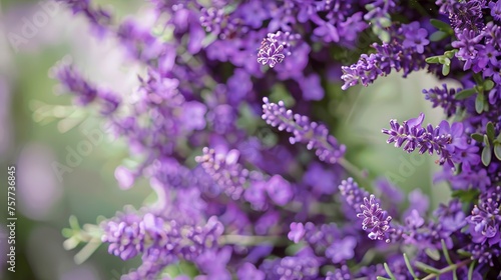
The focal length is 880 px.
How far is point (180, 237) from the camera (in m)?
0.452
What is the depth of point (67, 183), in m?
0.548
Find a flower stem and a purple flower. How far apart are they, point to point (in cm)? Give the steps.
Flower stem: pixel (252, 240), depth ~ 49.0 cm
Purple flower: pixel (158, 237), depth ~ 44.4 cm
Gap across the image ~ 4.7 cm
Depth gap = 49.0 - 44.4 = 4.6 cm
Distance = sqrt(gap across the image**2 + depth gap**2) = sqrt(4.7**2 + 4.6**2) = 6.6 cm
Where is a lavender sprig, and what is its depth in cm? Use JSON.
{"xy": [304, 131], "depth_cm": 42.5}
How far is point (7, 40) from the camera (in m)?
0.545
